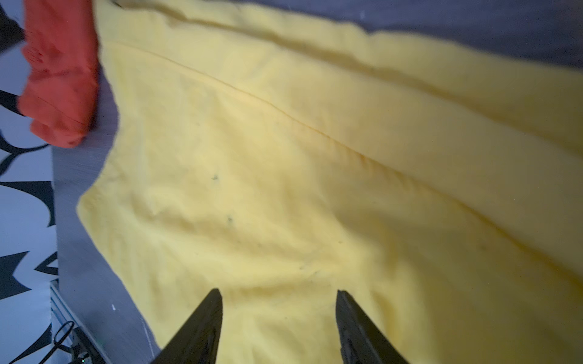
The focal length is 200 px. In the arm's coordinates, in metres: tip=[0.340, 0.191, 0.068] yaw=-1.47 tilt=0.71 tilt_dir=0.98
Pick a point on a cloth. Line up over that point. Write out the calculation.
Cloth: at (322, 158)
Where the gripper would land: (317, 262)
Error right in the image: about 0.004 m
Error up in the image: about 0.064 m
Image right, in the arm's axes = (cos(yaw), sin(yaw)) = (cos(-1.47), sin(-1.47)) = (0.101, -0.995)
Image up, in the arm's axes = (-sin(yaw), cos(yaw)) = (0.995, 0.101)
Move = error right * image right + error up * image up = 0.004 * (0.101, -0.995) + 0.064 * (0.995, 0.101) = (0.064, 0.002) m
Goal = tip + move = (0.340, 0.191) + (0.064, 0.002) = (0.404, 0.193) m
Length of the move = sqrt(0.064^2 + 0.002^2) = 0.064 m
Lined up to begin with (within 0.02 m)? 0.064 >= 0.02, so no
